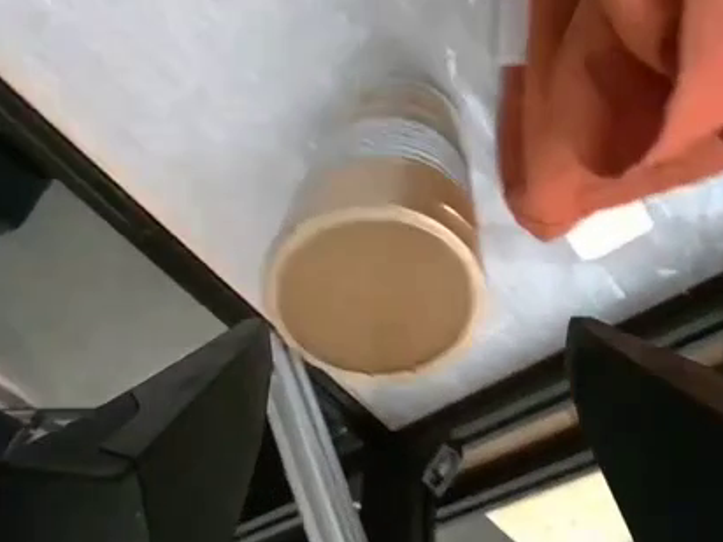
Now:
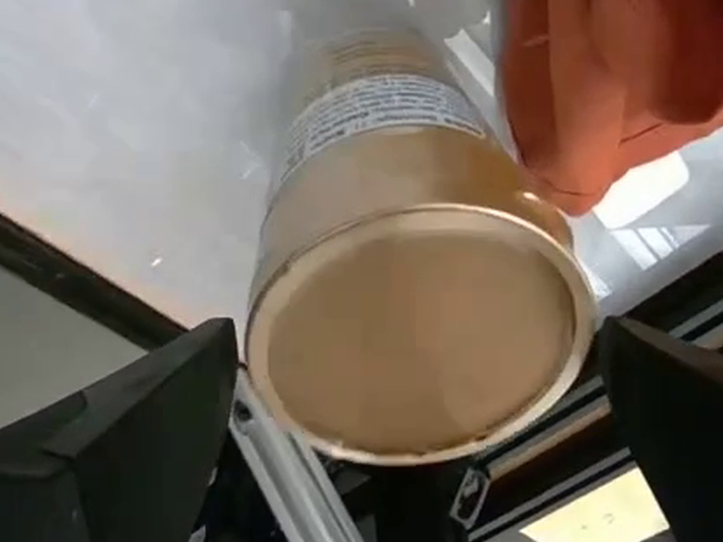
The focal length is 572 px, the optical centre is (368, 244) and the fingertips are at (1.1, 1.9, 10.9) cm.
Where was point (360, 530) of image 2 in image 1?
[350, 486]
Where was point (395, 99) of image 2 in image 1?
[390, 136]
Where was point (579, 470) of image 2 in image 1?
[544, 465]
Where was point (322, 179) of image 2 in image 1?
[327, 181]
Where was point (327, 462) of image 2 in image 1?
[330, 419]
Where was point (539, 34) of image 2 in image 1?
[520, 97]
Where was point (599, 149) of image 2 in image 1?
[561, 189]
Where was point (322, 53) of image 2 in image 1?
[360, 93]
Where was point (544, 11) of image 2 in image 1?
[524, 82]
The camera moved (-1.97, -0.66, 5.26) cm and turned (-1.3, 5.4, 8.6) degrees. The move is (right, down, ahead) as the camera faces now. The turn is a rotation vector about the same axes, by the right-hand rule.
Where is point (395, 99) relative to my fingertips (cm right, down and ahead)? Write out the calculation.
Same point in image 1: (390, 136)
Lens distortion: small
Without the rotation = (390, 136) rotated by (1.3, -5.4, -8.6) degrees = (319, 124)
Disparity in x = 319 - 395 = -76 px
Pixels from centre = 319 - 368 = -49 px
Depth = (focal length * move right - pixels from centre * move ahead) / disparity = (572 * (-1.97) - (-49) * 5.26) / (-76) = (-1126.84 - (-257.74)) / (-76) = -869.1 / (-76) = 11.4 cm
Right of the camera = (x - centre x) * depth / focal length = (395 - 368) * 11.4 / 572 = 0.5 cm
Down from the camera = (y - centre y) * depth / focal length = (99 - 244) * 11.4 / 572 = -2.9 cm
Offset = (right, down, depth) - fingertips = (0.5, -2.9, 11.4) - (1.1, 1.9, 10.9) = (-0.6, -4.8, 0.5) cm
Between the fingers? no
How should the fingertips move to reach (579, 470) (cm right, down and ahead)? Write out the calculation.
Same point in image 1: (544, 465)
Lens distortion: small
Without the rotation = (544, 465) rotated by (1.3, -5.4, -8.6) degrees = (514, 421)
Disparity in x = 514 - 579 = -65 px
Pixels from centre = 514 - 368 = 146 px
Depth = (focal length * move right - pixels from centre * move ahead) / disparity = (572 * (-1.97) - 146 * 5.26) / (-65) = (-1126.84 - 767.96) / (-65) = -1894.8 / (-65) = 29.2 cm
Right of the camera ≈ 10.9 cm
Down from the camera ≈ 11.7 cm
Offset = (right, down, depth) - fingertips = (10.9, 11.7, 29.2) - (1.1, 1.9, 10.9) = (9.8, 9.8, 18.3) cm
Between the fingers? no
